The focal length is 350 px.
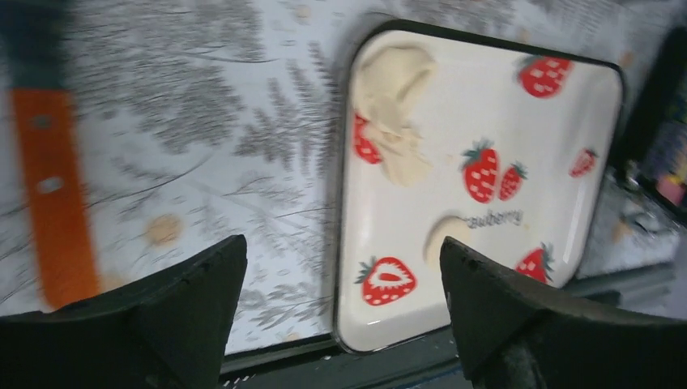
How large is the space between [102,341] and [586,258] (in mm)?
556

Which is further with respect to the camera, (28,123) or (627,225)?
(627,225)

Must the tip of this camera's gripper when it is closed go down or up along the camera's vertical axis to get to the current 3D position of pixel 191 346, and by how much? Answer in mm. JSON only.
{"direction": "down", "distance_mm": 23}

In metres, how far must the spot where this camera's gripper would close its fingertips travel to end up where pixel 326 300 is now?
0.152

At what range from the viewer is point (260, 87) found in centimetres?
21.8

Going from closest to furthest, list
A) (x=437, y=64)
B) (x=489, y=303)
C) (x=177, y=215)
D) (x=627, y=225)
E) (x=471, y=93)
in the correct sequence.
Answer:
(x=489, y=303) < (x=177, y=215) < (x=437, y=64) < (x=471, y=93) < (x=627, y=225)

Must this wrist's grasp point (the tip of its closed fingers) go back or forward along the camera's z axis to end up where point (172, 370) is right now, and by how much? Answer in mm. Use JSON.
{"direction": "back", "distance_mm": 62}

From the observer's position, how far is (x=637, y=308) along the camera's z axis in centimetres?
60.0

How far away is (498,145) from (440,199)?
8.1cm

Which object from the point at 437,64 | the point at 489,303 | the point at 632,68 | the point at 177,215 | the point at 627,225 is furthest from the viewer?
the point at 627,225

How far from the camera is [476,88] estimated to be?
298mm

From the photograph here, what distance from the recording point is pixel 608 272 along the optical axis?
51.8 cm

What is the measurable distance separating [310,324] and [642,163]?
0.421 metres

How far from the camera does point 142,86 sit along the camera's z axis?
0.621 ft

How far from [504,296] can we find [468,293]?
2.6cm

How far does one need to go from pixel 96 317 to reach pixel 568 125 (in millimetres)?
431

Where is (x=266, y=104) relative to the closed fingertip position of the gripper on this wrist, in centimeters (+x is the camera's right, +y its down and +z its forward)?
(-4.8, -7.9, 7.3)

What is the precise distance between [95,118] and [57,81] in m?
0.022

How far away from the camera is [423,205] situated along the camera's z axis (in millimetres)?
303

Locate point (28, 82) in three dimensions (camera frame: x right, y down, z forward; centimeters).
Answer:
(-15.4, -5.6, 16.8)

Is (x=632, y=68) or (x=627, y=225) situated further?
(x=627, y=225)

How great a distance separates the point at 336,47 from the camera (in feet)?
0.768

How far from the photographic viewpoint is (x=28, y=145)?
173 millimetres

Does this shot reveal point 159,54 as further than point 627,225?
No

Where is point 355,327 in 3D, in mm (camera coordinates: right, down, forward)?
(9, 111, 298)

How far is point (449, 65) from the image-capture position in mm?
277

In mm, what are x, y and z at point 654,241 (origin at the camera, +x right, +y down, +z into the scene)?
(516, 73, 574)
